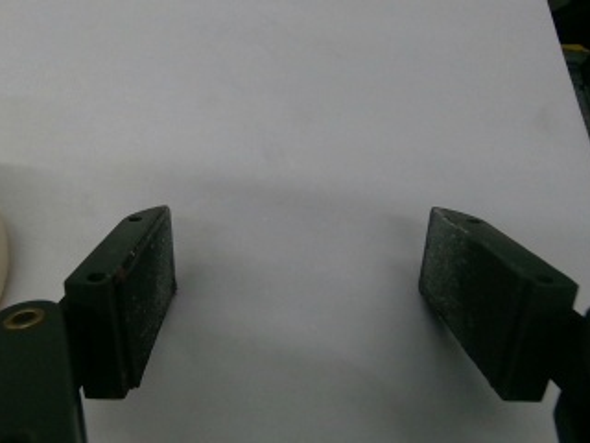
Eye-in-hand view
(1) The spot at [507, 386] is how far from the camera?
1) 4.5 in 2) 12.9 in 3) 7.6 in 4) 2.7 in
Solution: 4)
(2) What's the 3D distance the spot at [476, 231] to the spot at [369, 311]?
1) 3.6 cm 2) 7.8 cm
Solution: 1)
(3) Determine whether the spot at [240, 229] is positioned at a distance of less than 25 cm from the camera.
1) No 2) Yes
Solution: 2)
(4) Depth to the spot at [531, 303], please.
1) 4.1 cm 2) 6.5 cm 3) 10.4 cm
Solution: 2)
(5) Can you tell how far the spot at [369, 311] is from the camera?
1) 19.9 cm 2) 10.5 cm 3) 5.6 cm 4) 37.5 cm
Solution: 2)
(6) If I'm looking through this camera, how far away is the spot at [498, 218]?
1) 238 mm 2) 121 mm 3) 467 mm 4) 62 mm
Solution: 2)
